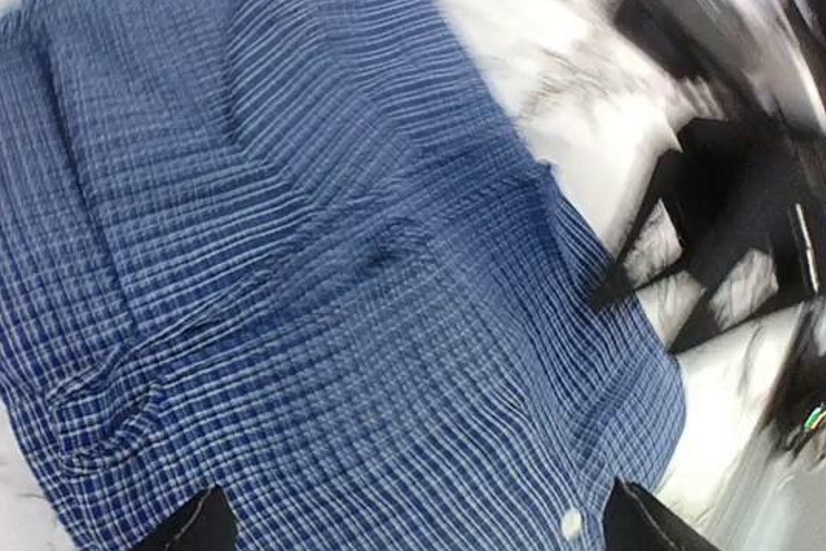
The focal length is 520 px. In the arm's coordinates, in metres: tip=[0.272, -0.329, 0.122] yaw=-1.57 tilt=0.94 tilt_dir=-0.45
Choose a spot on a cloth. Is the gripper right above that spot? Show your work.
Cloth: at (266, 258)
Going straight down, the gripper lands at: (279, 483)
Gap right in the image ≈ -0.010 m
Gap up in the image ≈ 0.087 m
Image right, in the arm's axes = (cos(yaw), sin(yaw)) = (cos(-1.57), sin(-1.57)) = (0.001, -1.000)
Image up, in the arm's axes = (-sin(yaw), cos(yaw)) = (1.000, 0.001)
Move = gap right × image right + gap up × image up = -0.010 × (0.001, -1.000) + 0.087 × (1.000, 0.001) = (0.087, 0.010) m
New position = tip + move = (0.272, -0.329) + (0.087, 0.010) = (0.359, -0.319) m
Length of the move = √(0.087² + 0.010²) = 0.088 m
Lined up (within 0.02 m)? 0.088 ≥ 0.02, so no
